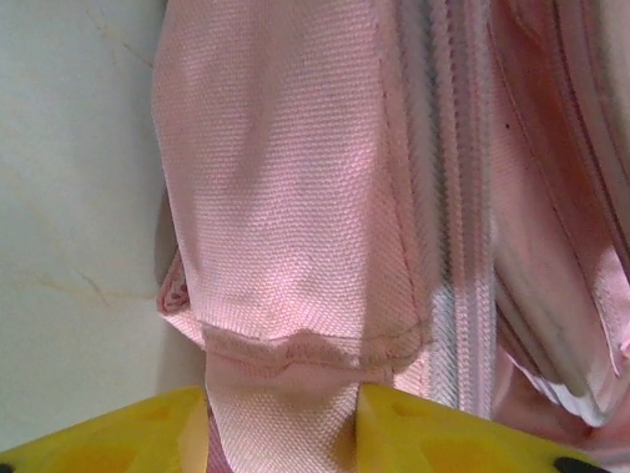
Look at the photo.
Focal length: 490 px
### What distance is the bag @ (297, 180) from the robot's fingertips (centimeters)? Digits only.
4.6

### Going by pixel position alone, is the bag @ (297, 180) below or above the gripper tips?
above

